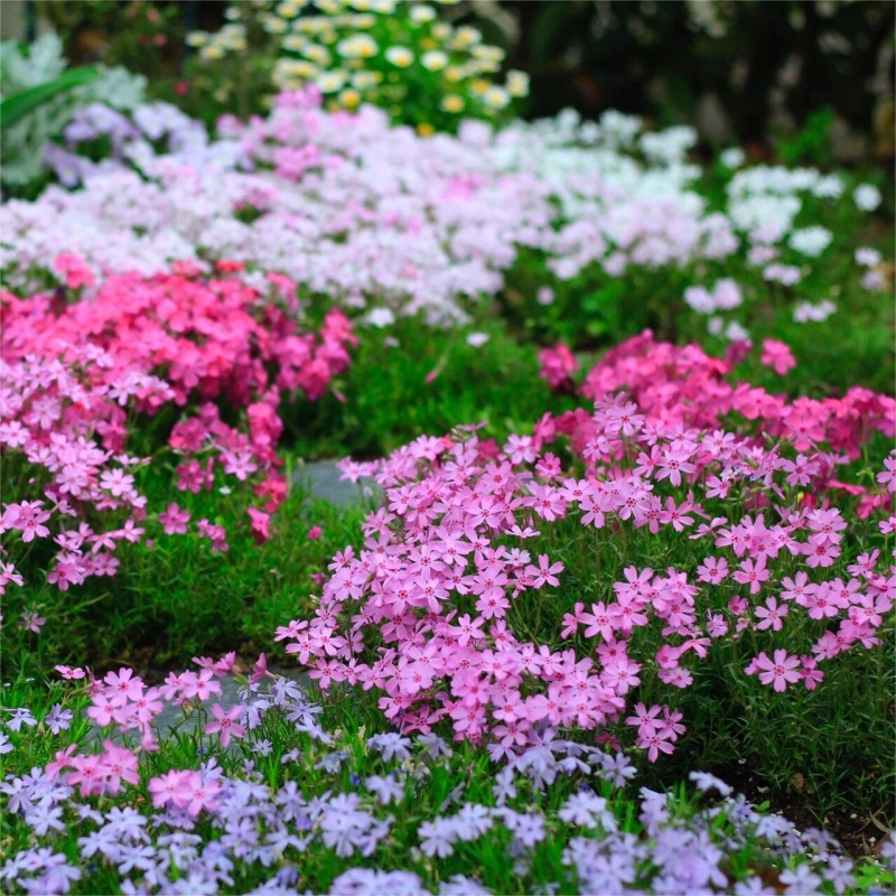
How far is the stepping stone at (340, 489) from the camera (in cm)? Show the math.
Edges: (293, 471), (379, 499)
True span: about 28.4 cm
Span in the image = sqrt((379 - 293)^2 + (499 - 471)^2) = 90 px
Focal length: about 1180 px
Depth = focal length * true span / span in the image = 1180 * 28.4 / 90 = 372.4 cm
